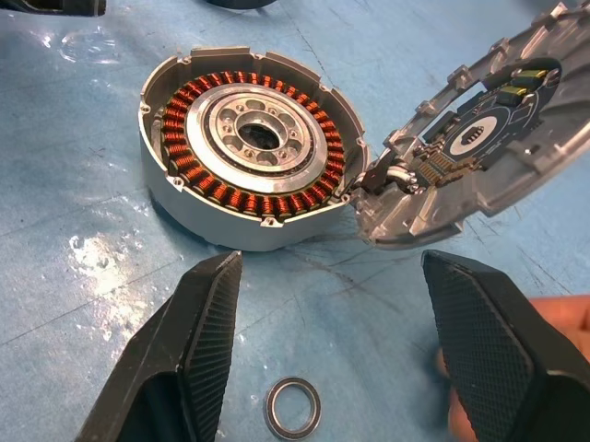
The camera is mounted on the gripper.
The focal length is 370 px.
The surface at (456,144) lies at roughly 13.3 cm from the camera.
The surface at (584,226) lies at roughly 27.0 cm from the camera.
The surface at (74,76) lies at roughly 18.0 cm from the camera.
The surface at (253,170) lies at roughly 15.3 cm from the camera.
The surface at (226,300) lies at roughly 8.6 cm from the camera.
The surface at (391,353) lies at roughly 16.1 cm from the camera.
